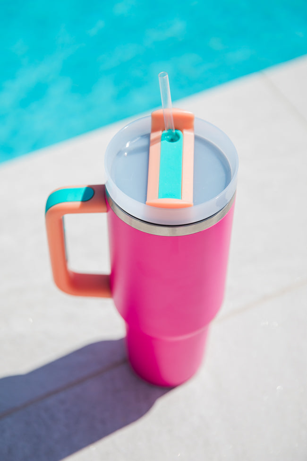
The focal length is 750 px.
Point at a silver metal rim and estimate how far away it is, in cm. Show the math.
Pixel: (169, 229)
Opposite edges: (115, 213), (220, 220)
Apparent size = sqrt((220 - 115)^2 + (220 - 213)^2) = 105 px
Physical size ≈ 8.0 cm
Distance from the camera = focal length * physical size / apparent size = 750 * 8.0 / 105 = 57.1 cm
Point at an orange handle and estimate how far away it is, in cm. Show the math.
Pixel: (58, 243)
Opposite edges: (70, 188), (78, 295)
Apparent size = sqrt((78 - 70)^2 + (295 - 188)^2) = 107 px
Physical size ≈ 9.0 cm
Distance from the camera = focal length * physical size / apparent size = 750 * 9.0 / 107 = 63.1 cm
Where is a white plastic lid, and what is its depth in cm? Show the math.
Pixel: (205, 173)
Opposite edges: (106, 171), (236, 176)
Apparent size = sqrt((236 - 106)^2 + (176 - 171)^2) = 130 px
Physical size ≈ 10.3 cm
Distance from the camera = focal length * physical size / apparent size = 750 * 10.3 / 130 = 59.4 cm
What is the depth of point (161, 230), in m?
0.57
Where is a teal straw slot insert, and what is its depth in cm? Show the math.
Pixel: (171, 166)
Opposite edges: (169, 198), (175, 129)
Apparent size = sqrt((175 - 169)^2 + (198 - 129)^2) = 69 px
Physical size ≈ 5.3 cm
Distance from the camera = focal length * physical size / apparent size = 750 * 5.3 / 69 = 57.6 cm
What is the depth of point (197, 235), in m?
0.58
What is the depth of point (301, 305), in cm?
81.7
